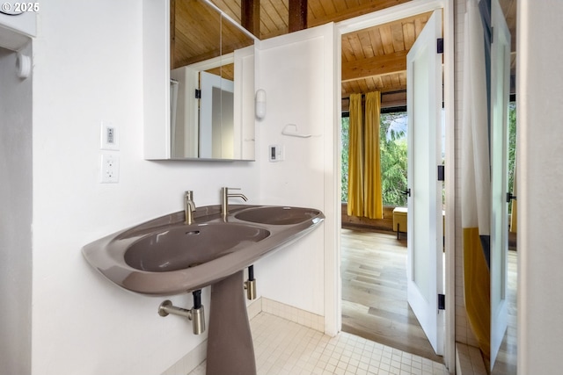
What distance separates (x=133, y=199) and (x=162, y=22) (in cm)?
85

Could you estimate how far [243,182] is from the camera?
169cm

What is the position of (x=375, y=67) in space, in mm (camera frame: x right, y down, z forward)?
(1469, -1890, 3729)

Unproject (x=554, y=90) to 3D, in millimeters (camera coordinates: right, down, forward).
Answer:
(322, -114, 280)

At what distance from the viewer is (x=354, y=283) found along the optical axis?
241cm

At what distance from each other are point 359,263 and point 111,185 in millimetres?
2723

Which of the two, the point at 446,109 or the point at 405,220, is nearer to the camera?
the point at 446,109

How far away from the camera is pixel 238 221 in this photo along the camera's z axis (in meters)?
1.22

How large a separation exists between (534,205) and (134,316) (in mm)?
1364

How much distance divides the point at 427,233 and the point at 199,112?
65.5 inches

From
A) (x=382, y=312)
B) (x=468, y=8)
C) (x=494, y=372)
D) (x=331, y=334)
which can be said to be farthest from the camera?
(x=382, y=312)

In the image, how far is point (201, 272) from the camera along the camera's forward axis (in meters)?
0.62

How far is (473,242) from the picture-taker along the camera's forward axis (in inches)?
48.3

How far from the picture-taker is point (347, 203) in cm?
486

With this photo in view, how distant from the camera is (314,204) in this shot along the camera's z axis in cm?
164

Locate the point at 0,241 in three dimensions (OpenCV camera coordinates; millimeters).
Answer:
(-1062, 206, 898)

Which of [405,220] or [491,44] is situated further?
[405,220]

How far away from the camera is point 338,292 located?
1629 mm

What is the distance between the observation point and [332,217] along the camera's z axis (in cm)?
160

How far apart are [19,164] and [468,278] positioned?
199 centimetres

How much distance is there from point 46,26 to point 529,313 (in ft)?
4.54

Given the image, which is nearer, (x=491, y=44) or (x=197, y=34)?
(x=491, y=44)

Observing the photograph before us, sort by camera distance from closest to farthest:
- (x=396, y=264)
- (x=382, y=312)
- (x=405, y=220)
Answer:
(x=382, y=312) < (x=396, y=264) < (x=405, y=220)
